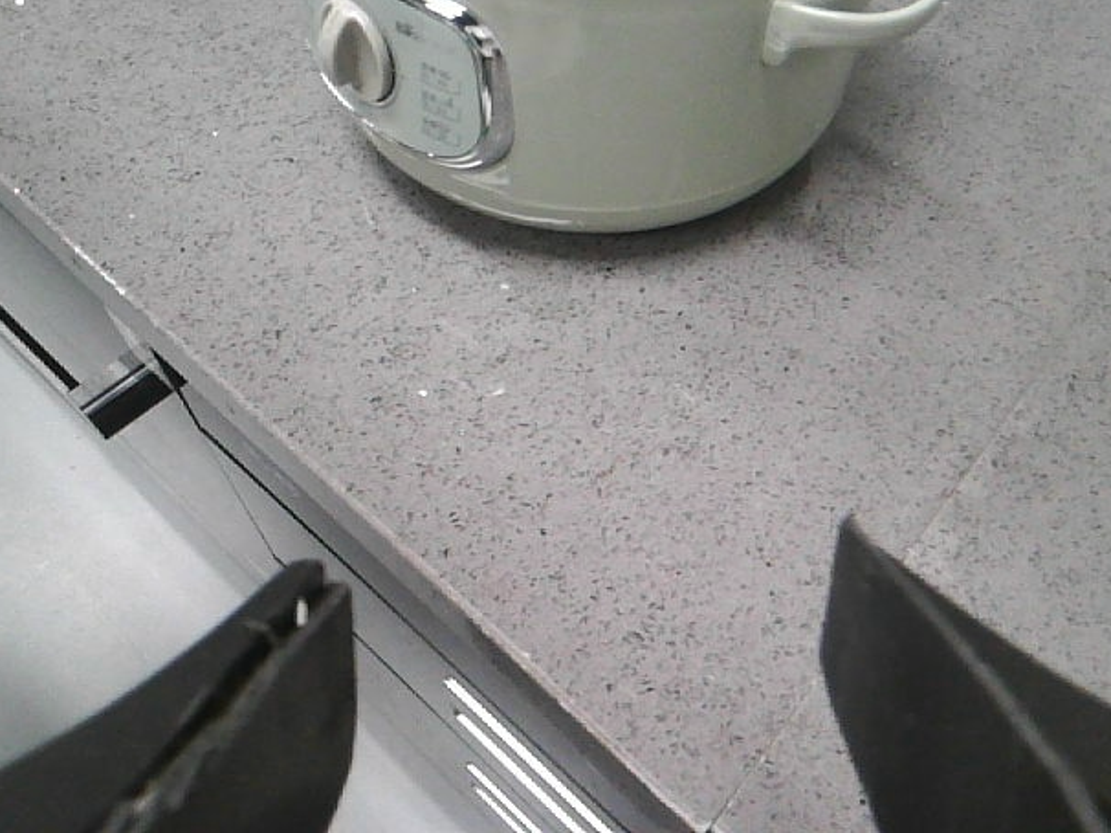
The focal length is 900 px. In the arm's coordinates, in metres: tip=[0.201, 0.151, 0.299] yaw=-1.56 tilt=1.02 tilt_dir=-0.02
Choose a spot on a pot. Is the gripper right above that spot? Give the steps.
Pot: pixel (569, 90)
Spot straight below the gripper: below the image
Error right in the image ≈ 0.002 m
Error up in the image ≈ 0.230 m
Image right, in the arm's axes = (cos(yaw), sin(yaw)) = (cos(-1.56), sin(-1.56)) = (0.011, -1.000)
Image up, in the arm's axes = (-sin(yaw), cos(yaw)) = (1.000, 0.011)
Move = error right · image right + error up · image up = 0.002 · (0.011, -1.000) + 0.230 · (1.000, 0.011) = (0.230, 0.001) m
Goal = tip + move = (0.201, 0.151) + (0.230, 0.001) = (0.431, 0.152) m
Distance to move = √(0.230² + 0.001²) = 0.230 m
Lined up (within 0.02 m)? 0.230 ≥ 0.02, so no
